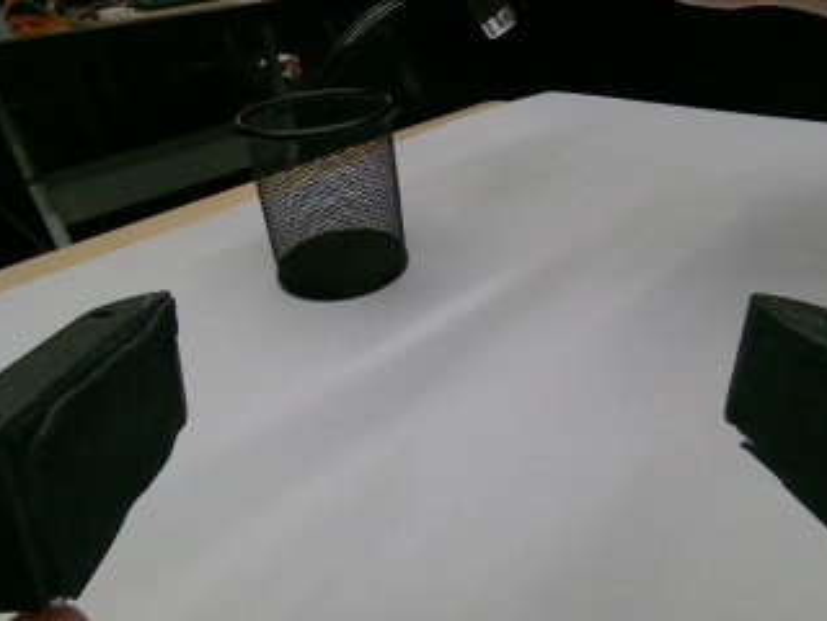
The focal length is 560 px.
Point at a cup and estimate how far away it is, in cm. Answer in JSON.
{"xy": [326, 195], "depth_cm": 29.5}
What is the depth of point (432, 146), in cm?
55.4
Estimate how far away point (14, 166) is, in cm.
159.4
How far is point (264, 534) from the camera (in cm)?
19.9
